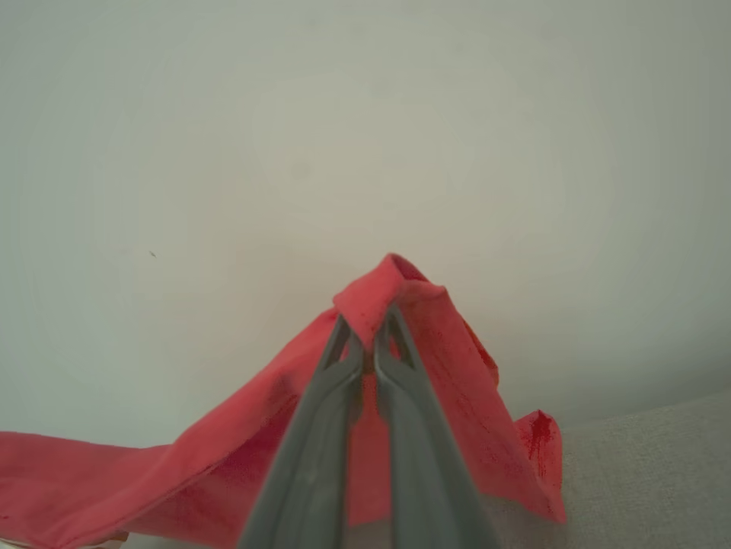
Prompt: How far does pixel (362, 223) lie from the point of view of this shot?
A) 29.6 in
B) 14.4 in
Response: B)

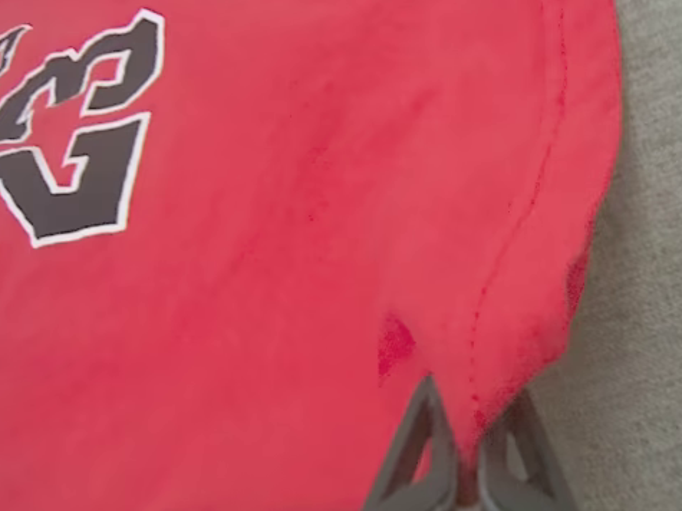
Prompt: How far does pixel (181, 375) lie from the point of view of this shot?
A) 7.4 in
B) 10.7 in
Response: A)

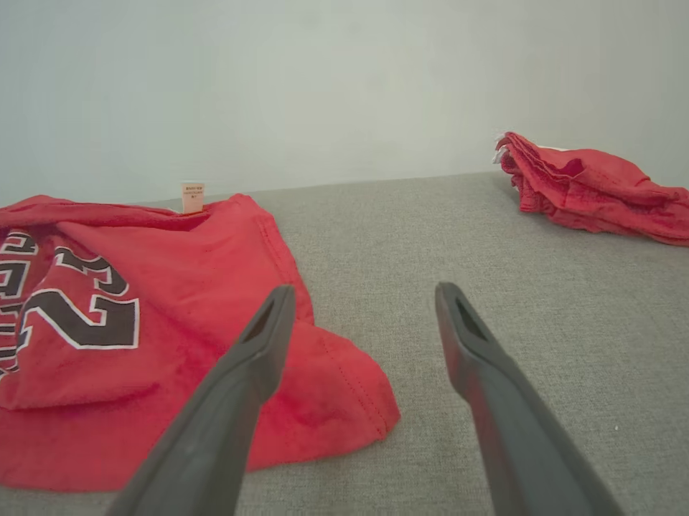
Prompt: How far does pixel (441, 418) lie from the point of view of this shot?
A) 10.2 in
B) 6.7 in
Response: B)

